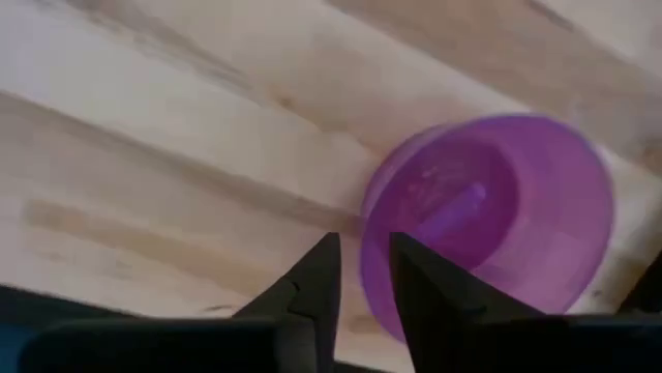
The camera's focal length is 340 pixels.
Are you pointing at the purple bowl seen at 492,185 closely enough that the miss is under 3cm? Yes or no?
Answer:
no
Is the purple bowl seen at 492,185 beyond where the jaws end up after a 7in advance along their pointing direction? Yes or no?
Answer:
no
